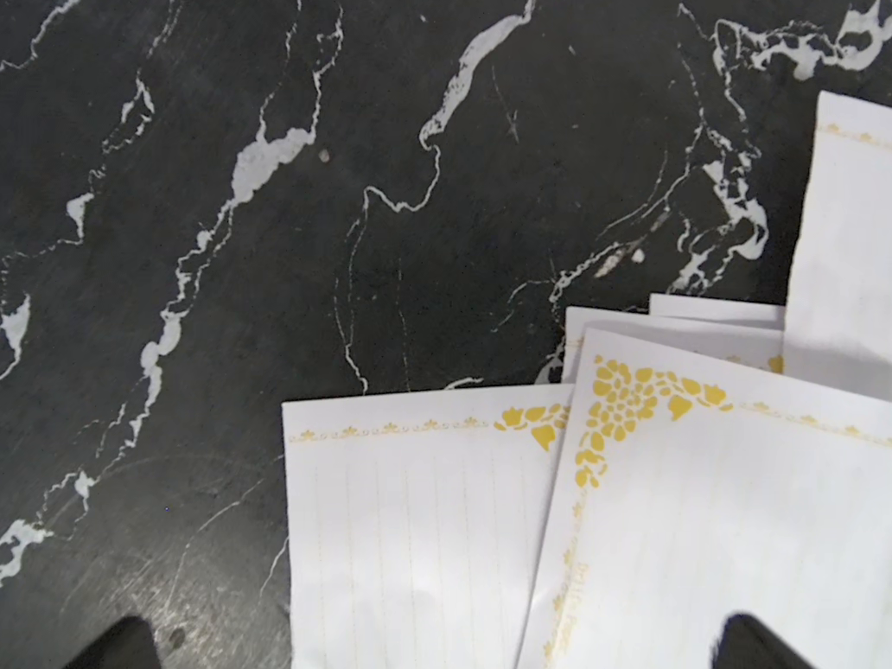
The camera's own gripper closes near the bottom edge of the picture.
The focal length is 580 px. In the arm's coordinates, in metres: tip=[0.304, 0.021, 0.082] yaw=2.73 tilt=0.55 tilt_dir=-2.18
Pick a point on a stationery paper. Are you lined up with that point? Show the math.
Stationery paper: at (418, 474)
Going straight down, the gripper lands at: (408, 526)
Gap right in the image ≈ 0.003 m
Gap up in the image ≈ 0.014 m
Image right, in the arm's axes = (cos(yaw), sin(yaw)) = (cos(2.73), sin(2.73)) = (-0.916, 0.400)
Image up, in the arm's axes = (-sin(yaw), cos(yaw)) = (-0.400, -0.916)
Move = gap right × image right + gap up × image up = 0.003 × (-0.916, 0.400) + 0.014 × (-0.400, -0.916) = (-0.008, -0.012) m
Target = tip + move = (0.304, 0.021) + (-0.008, -0.012) = (0.296, 0.009) m
Length of the move = √((-0.008)² + (-0.012)²) = 0.014 m
Lined up (within 0.02 m)? 0.014 < 0.02, so yes
